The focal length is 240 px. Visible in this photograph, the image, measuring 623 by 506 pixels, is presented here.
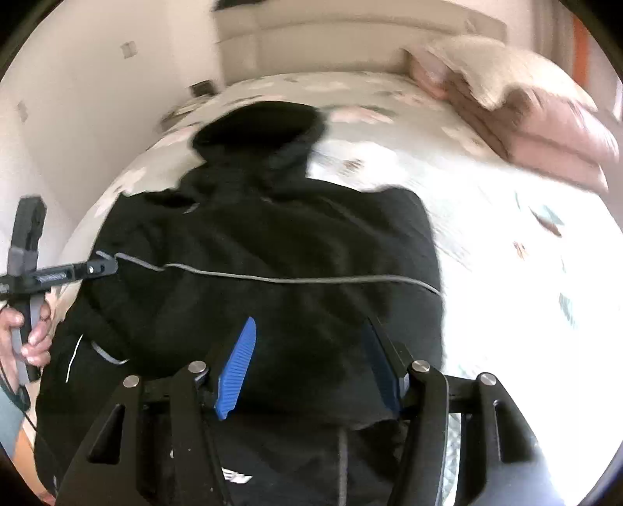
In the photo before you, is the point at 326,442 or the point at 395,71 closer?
the point at 326,442

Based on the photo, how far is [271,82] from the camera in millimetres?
1045

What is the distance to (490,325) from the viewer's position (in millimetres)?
202

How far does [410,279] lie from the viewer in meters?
0.212

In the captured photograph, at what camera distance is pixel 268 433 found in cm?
15.1

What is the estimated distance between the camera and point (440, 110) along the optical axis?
0.622 meters

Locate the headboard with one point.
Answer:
[331,39]

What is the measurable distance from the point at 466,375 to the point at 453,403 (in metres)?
0.166

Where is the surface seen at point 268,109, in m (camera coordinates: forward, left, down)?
(0.404, 0.084, -0.297)

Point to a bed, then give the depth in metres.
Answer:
(506,234), 0.276 metres

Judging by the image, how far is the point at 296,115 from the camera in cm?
38.8

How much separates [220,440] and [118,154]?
5.191ft

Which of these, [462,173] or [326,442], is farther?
[462,173]

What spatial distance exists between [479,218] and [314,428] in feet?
1.169

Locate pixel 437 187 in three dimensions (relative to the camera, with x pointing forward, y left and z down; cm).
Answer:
(35.2, -21.5, -12.2)

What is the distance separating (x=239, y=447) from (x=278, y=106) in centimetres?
51.8

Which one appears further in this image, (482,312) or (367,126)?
(367,126)

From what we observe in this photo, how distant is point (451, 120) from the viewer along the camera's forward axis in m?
0.564

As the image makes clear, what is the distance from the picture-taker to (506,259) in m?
0.249
